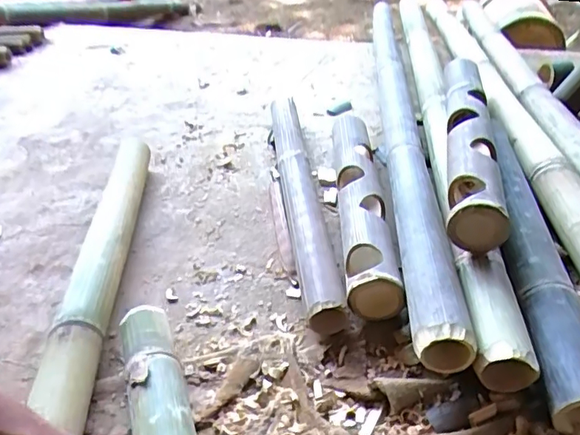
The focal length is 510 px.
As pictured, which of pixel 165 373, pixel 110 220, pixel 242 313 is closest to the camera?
pixel 165 373

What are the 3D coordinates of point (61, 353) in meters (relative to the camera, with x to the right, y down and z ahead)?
(-0.263, 0.156, 0.590)

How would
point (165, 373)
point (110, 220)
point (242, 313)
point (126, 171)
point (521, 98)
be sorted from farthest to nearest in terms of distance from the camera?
point (521, 98) → point (126, 171) → point (110, 220) → point (242, 313) → point (165, 373)

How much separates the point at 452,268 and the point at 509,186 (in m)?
0.209

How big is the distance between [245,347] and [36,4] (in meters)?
1.156

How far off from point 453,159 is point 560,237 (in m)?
0.192

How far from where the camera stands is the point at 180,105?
4.062 ft

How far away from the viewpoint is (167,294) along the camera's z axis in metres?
0.740

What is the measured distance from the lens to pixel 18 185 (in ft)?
3.337

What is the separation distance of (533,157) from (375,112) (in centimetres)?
41.4

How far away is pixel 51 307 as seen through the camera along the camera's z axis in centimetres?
73.4

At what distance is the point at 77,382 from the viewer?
1.885ft

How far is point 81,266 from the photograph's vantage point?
769mm

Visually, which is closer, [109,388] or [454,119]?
[109,388]

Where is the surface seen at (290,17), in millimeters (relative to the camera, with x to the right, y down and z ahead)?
(2, -856, 2194)

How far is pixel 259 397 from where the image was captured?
607 millimetres

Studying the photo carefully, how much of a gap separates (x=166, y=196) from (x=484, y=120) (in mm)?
563

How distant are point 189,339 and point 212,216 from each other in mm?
273

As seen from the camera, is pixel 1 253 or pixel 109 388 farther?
pixel 1 253

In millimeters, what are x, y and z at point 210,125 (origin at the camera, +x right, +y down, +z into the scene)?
(-174, -202, 1124)

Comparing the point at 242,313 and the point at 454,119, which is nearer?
the point at 242,313

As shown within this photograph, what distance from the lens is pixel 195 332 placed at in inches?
27.34

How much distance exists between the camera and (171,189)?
949 mm
